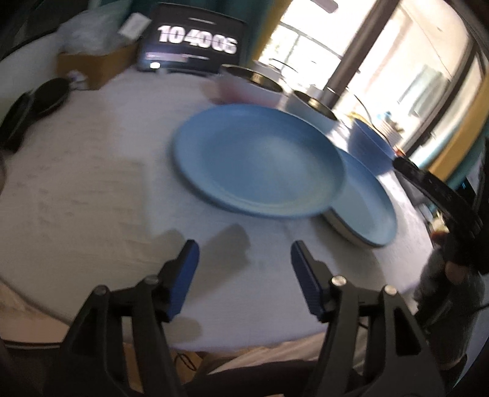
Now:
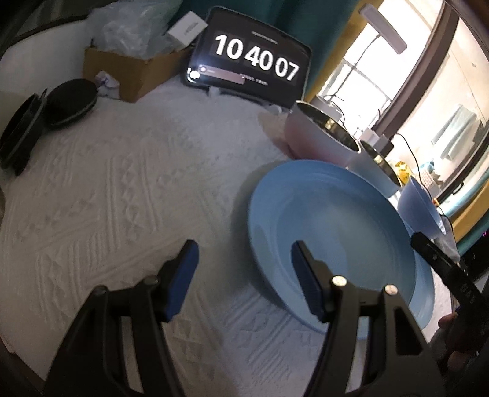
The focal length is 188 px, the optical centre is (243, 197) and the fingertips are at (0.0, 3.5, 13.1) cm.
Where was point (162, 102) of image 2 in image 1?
[121, 86]
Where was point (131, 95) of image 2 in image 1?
[95, 84]
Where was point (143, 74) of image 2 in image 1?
[103, 67]
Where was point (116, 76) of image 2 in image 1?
[83, 72]
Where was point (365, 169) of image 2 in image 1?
[299, 110]
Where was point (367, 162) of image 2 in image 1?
[301, 105]
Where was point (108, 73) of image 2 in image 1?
[77, 70]
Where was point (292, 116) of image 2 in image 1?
[222, 78]
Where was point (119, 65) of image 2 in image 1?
[84, 63]
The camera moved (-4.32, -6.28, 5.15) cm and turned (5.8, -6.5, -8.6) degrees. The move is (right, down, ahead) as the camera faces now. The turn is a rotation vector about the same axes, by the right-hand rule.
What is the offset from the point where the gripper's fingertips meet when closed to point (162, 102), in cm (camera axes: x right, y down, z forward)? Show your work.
In image 1: (121, 86)
Lens distortion: too large to triangulate
Depth ≈ 22.5 cm
Right of the camera ≈ -11.5 cm
Down from the camera ≈ -13.6 cm
Offset = (right, down, depth) − fingertips = (-11.5, -13.6, 22.5) − (0.0, 3.5, 13.1) = (-11.5, -17.1, 9.4) cm
Between the fingers? no
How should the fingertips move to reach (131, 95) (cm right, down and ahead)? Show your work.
In image 1: (95, 84)
Lens distortion: too large to triangulate
Depth ≈ 19.2 cm
Right of the camera ≈ -15.1 cm
Down from the camera ≈ -13.7 cm
Offset = (right, down, depth) − fingertips = (-15.1, -13.7, 19.2) − (0.0, 3.5, 13.1) = (-15.1, -17.2, 6.1) cm
Between the fingers? no
